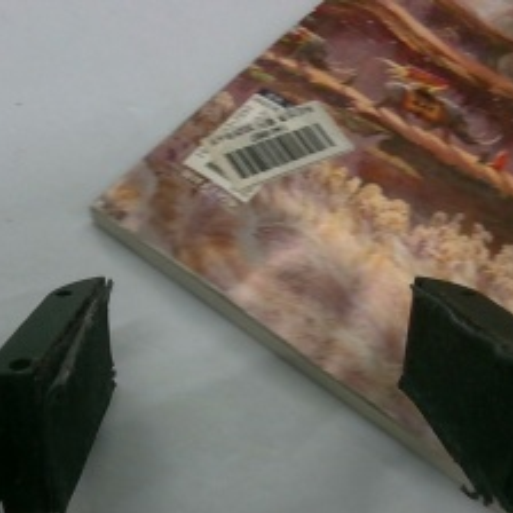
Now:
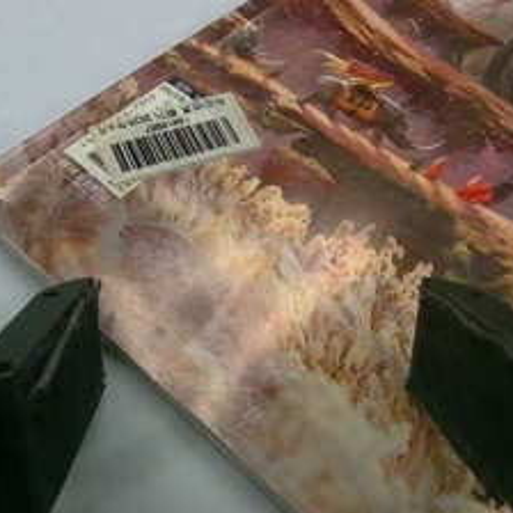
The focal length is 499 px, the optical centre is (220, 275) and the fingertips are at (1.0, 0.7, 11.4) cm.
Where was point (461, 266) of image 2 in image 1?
out of view
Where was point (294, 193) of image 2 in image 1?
[390, 189]
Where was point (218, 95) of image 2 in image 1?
[306, 103]
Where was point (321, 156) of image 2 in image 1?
[405, 155]
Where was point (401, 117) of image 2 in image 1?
[461, 117]
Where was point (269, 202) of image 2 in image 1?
[372, 199]
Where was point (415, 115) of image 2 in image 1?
[472, 114]
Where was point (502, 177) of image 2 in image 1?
out of view
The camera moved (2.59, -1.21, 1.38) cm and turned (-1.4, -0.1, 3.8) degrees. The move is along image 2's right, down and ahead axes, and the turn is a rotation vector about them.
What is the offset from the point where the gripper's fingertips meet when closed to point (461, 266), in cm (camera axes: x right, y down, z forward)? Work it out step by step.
In image 1: out of view, so can't triangulate
Depth by eye ≈ 11.3 cm
Right of the camera = (x − centre x) × depth ÷ focal length = (461 − 220) × 11.3 ÷ 499 = 5.5 cm
Down from the camera = (y − centre y) × depth ÷ focal length = (266 − 275) × 11.3 ÷ 499 = -0.2 cm
Offset = (right, down, depth) − fingertips = (5.5, -0.2, 11.3) − (1.0, 0.7, 11.4) = (4.5, -0.9, -0.1) cm
Between the fingers? maybe
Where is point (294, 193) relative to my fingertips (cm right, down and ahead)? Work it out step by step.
In image 1: (390, 189)
Lens distortion: small
Corrected for the turn = (390, 189) rotated by (1.4, 0.1, -3.8) degrees = (385, 165)
Parallax in x = 385 − 294 = 91 px
Pixels from centre = 385 − 220 = 165 px
Depth = (focal length × move right − pixels from centre × move ahead) ÷ parallax = (499 × 2.59 − 165 × 1.38) ÷ 91 = (1292.41 − 227.7) ÷ 91 = 1064.71 ÷ 91 = 11.7 cm
Right of the camera = (x − centre x) × depth ÷ focal length = (294 − 220) × 11.7 ÷ 499 = 1.7 cm
Down from the camera = (y − centre y) × depth ÷ focal length = (193 − 275) × 11.7 ÷ 499 = -1.9 cm
Offset = (right, down, depth) − fingertips = (1.7, -1.9, 11.7) − (1.0, 0.7, 11.4) = (0.7, -2.6, 0.3) cm
Between the fingers? no
